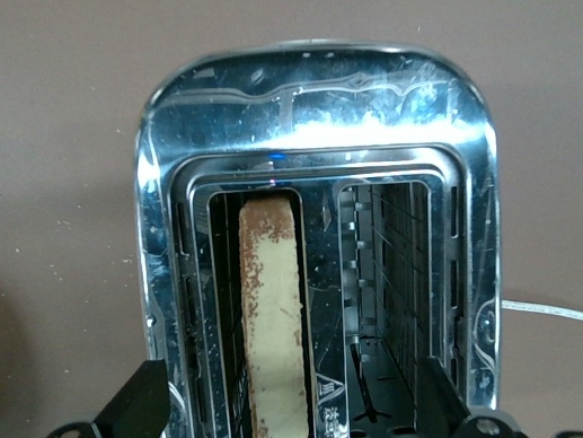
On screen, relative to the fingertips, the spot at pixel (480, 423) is lower.
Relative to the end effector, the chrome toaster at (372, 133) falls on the right.
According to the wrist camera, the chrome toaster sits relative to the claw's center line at 9cm up.
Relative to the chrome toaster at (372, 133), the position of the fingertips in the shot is lower.
